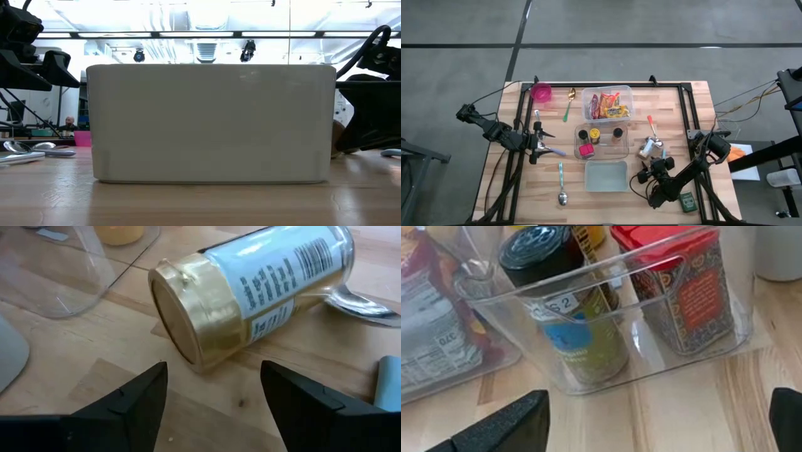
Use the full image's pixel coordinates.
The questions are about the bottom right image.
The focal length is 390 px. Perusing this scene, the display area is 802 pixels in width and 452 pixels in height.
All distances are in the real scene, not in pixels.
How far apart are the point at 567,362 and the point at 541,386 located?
59 mm

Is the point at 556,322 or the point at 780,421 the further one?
the point at 556,322

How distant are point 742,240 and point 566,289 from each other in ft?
0.30

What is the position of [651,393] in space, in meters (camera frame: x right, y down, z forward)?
(0.032, 0.035, 0.251)

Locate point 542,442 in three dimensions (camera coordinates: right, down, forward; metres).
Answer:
(-0.015, 0.027, 0.102)

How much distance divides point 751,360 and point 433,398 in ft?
0.81

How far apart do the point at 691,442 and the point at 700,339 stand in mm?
63

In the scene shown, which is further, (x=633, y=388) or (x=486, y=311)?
(x=633, y=388)

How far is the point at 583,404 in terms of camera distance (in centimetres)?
26.5

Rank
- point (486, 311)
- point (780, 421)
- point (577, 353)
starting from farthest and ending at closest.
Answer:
point (577, 353) > point (486, 311) > point (780, 421)

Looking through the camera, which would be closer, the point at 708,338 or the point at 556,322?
the point at 556,322

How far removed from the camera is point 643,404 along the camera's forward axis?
0.811ft

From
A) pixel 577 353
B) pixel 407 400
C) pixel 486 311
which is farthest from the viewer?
pixel 407 400

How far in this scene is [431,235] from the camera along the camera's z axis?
0.756 feet

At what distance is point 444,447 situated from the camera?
0.07 metres

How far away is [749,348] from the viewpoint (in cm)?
24.5

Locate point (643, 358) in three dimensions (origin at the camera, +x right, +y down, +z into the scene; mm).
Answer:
(27, 13, 249)

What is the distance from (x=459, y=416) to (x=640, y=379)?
141 millimetres

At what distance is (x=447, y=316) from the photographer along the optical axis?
0.27 m

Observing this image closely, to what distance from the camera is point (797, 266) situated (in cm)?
25.5

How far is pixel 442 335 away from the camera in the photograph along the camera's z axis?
0.28 m

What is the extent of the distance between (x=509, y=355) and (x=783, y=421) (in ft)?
0.81

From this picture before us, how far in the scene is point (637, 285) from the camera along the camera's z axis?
0.21 m
